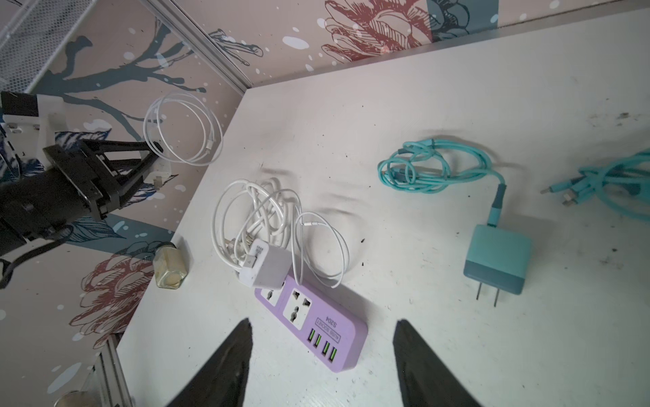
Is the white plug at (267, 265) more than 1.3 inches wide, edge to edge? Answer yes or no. yes
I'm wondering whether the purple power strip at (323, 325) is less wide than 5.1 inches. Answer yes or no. yes
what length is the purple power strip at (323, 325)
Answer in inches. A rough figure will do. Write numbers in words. five inches
